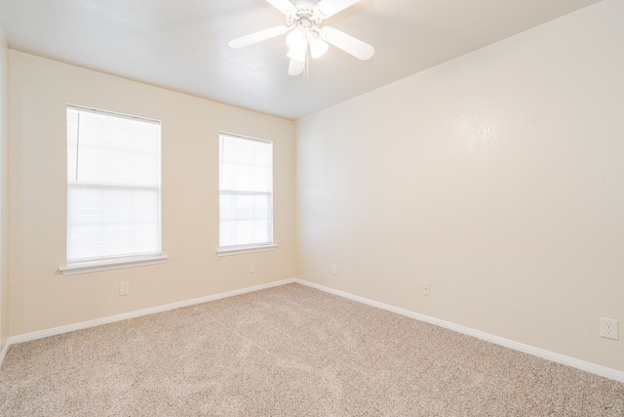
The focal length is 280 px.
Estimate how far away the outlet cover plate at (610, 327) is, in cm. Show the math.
Endpoints: (609, 318), (609, 338)
True span ≈ 13.1 cm
Span in the image = 338 - 318 = 20 px
Depth = focal length * true span / span in the image = 280 * 13.1 / 20 = 183.4 cm
